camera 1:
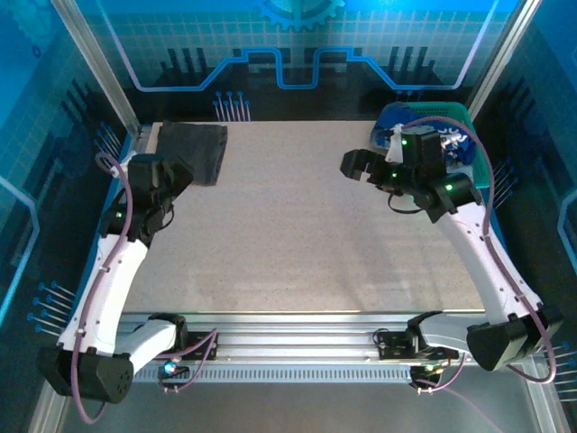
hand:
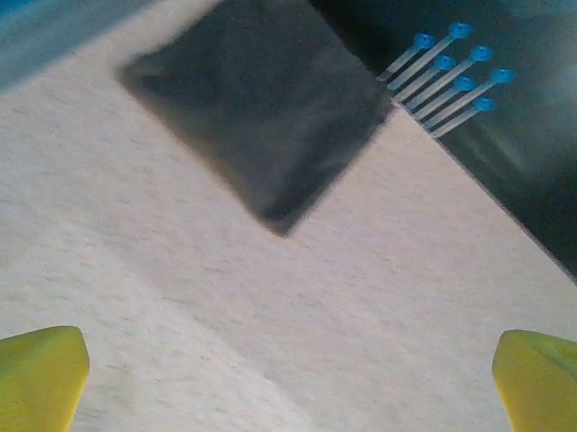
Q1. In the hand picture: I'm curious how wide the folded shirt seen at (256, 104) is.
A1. 21.7 centimeters

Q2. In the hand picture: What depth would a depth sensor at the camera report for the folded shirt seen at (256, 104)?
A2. 40.8 centimeters

